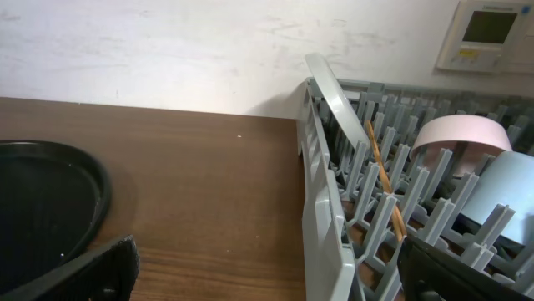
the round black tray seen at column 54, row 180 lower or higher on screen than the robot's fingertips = higher
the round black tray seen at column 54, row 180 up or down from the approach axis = down
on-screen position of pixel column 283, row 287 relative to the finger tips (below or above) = below
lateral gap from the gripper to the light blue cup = 251 mm to the right
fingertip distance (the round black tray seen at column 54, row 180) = 410 mm
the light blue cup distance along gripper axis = 170 mm
